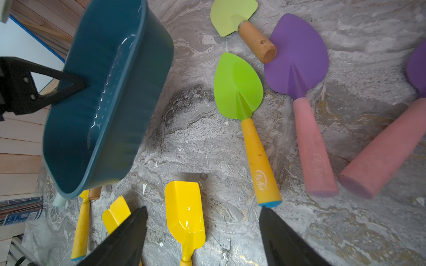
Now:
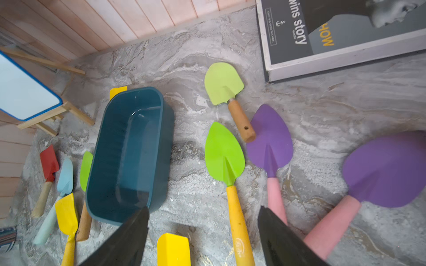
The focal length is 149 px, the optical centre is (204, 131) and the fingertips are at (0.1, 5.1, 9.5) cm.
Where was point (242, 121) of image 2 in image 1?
[256, 37]
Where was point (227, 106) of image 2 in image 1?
[238, 32]
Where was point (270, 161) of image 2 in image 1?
[297, 81]
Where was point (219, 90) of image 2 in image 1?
[228, 21]
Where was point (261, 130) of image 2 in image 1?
[283, 47]
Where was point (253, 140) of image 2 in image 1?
[273, 59]
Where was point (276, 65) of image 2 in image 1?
out of view
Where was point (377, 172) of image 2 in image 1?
out of view
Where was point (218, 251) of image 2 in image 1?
[234, 197]
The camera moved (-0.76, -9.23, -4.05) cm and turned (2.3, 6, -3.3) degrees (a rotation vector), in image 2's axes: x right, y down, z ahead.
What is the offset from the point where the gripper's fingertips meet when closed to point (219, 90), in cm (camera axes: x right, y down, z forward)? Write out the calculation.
Same point in image 1: (228, 21)
Lens distortion: small
With the camera's turn undone = (228, 21) rotated by (-2.3, -6, 3.3) degrees = (218, 32)
Shift in y = 32 − 90 = -58 px
Pixels from centre = 32 − 131 = -99 px
Depth = (focal length × move down − pixels from centre × move ahead) ÷ shift = (149 × (-9.23) − (-99) × (-4.05)) ÷ (-58) = (-1375.27 − 400.95) ÷ (-58) = -1776.22 ÷ (-58) = 30.6 cm
Right of the camera ≈ 3.1 cm
Down from the camera ≈ -7.8 cm
Offset = (right, down, depth) − fingertips = (3.1, -7.8, 30.6) − (0.1, 5.1, 9.5) = (3.0, -12.9, 21.1) cm
Between the fingers? no
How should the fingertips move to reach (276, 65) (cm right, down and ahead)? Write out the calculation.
Same point in image 1: out of view, so can't triangulate
Depth ≈ 24.7 cm
Right of the camera ≈ 12.0 cm
Down from the camera ≈ -10.2 cm
Offset = (right, down, depth) − fingertips = (12.0, -10.2, 24.7) − (0.1, 5.1, 9.5) = (11.9, -15.3, 15.2) cm
Between the fingers? no
